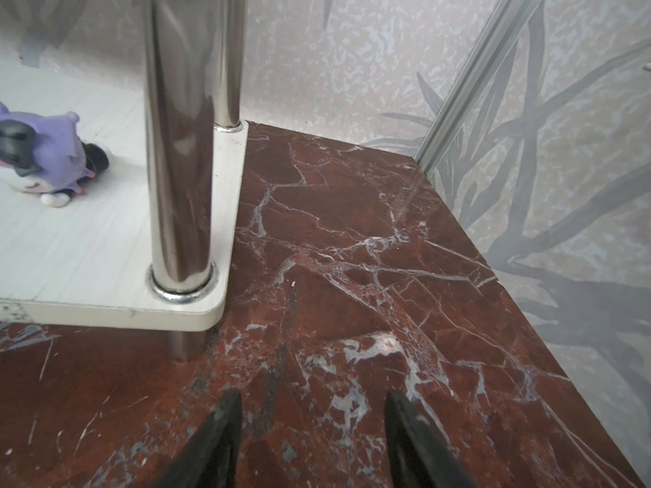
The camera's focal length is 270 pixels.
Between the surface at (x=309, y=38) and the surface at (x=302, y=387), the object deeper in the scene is the surface at (x=309, y=38).
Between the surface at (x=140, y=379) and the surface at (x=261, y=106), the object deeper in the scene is the surface at (x=261, y=106).
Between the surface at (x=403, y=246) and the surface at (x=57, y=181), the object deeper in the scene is the surface at (x=403, y=246).
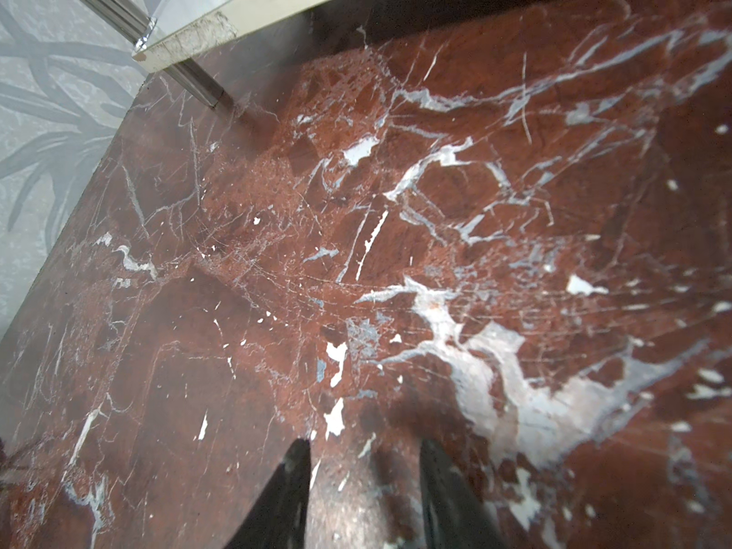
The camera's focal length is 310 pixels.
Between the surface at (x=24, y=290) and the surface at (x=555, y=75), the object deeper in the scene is the surface at (x=24, y=290).
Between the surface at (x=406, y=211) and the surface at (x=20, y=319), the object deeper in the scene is the surface at (x=20, y=319).
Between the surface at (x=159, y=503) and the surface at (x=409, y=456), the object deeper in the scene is the surface at (x=159, y=503).
